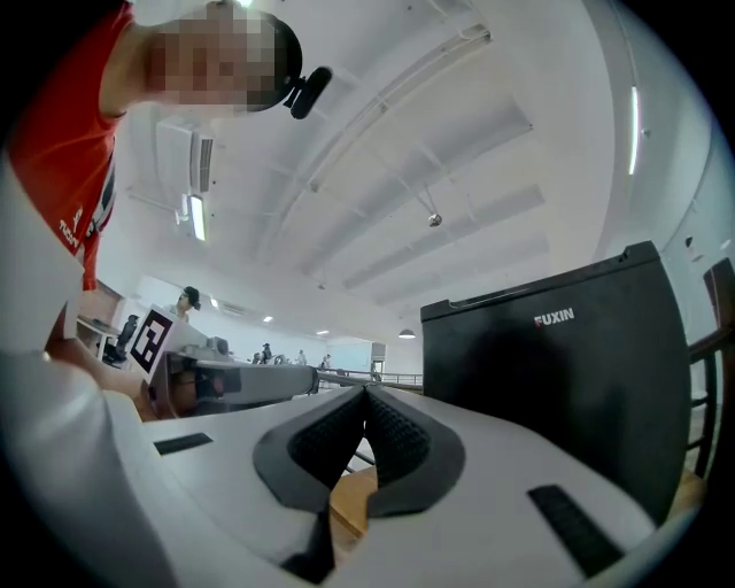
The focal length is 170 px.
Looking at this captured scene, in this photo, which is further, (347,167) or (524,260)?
(524,260)

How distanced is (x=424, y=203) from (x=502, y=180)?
1573 mm

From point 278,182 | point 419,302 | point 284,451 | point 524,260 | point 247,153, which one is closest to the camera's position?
point 284,451

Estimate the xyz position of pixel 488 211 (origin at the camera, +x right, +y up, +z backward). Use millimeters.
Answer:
(2244, 1604, -2631)

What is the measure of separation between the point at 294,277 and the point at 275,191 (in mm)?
2853

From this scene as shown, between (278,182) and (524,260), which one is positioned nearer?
(278,182)

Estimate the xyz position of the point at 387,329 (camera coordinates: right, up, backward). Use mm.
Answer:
(770, -1159, -6480)

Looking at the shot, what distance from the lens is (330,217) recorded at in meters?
3.04

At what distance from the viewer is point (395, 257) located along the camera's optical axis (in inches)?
166.05

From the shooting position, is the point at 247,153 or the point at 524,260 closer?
the point at 247,153

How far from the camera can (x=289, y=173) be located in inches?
82.59

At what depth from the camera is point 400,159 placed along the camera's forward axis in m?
2.00

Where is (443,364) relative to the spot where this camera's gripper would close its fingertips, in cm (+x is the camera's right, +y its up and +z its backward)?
(13.1, -5.4, -15.2)

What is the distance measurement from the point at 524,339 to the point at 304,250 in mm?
4316

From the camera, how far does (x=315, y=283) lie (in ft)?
17.16

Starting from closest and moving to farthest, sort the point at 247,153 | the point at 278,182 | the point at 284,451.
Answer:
the point at 284,451, the point at 247,153, the point at 278,182

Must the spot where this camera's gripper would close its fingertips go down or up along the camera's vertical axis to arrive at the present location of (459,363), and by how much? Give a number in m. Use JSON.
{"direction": "down", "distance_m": 0.047}

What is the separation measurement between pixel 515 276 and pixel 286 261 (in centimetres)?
639.2

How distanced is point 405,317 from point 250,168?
642.1cm

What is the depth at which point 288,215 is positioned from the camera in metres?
2.64

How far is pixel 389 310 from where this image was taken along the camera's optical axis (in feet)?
21.36

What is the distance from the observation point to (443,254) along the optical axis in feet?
12.57

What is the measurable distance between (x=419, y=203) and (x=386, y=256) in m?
1.69

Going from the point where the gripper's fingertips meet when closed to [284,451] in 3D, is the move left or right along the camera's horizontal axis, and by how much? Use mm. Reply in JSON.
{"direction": "left", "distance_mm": 33}

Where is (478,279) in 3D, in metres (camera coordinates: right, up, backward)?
(3.188, 0.542, -4.475)

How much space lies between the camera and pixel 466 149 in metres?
1.71

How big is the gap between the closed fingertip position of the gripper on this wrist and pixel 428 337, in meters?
0.22
